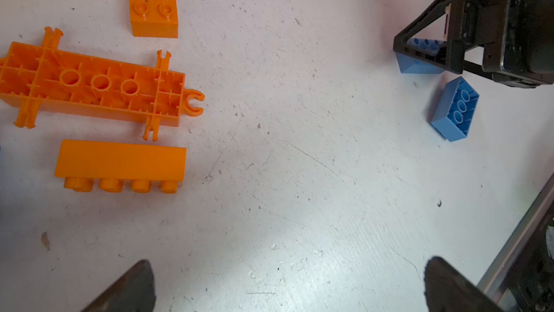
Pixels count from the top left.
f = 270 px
**The blue brick @ [451, 119]: how wide?**
The real-world width of the blue brick @ [451, 119] is close to 40 millimetres.

**Of the blue brick @ [451, 119] and the jagged orange assembly @ [45, 79], which has the smaller depth?**
Between the jagged orange assembly @ [45, 79] and the blue brick @ [451, 119], the nearer to the camera turns out to be the jagged orange assembly.

